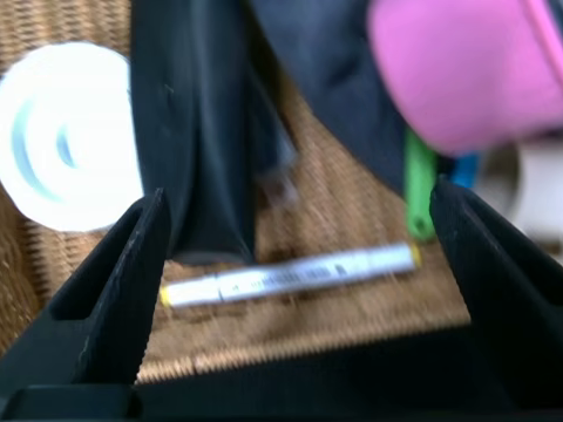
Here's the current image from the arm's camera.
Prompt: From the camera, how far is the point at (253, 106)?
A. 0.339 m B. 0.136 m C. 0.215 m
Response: C

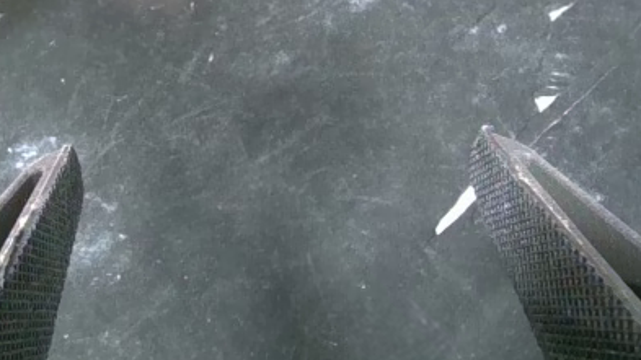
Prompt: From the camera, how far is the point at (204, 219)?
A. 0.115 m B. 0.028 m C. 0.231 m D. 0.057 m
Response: C

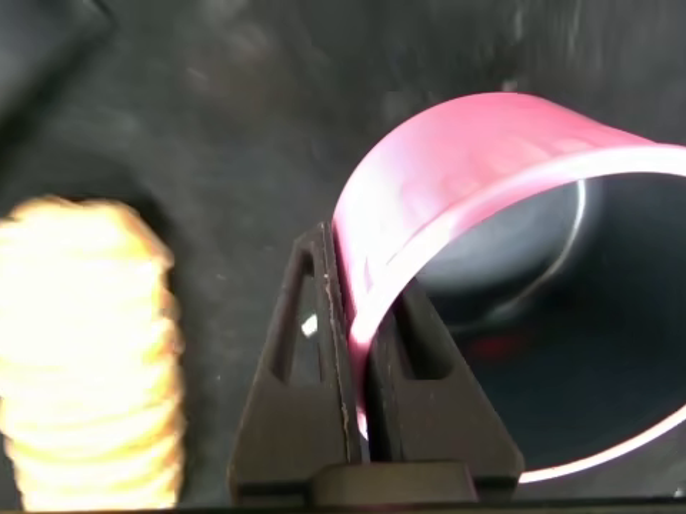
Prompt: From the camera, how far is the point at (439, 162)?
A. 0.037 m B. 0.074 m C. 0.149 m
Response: B

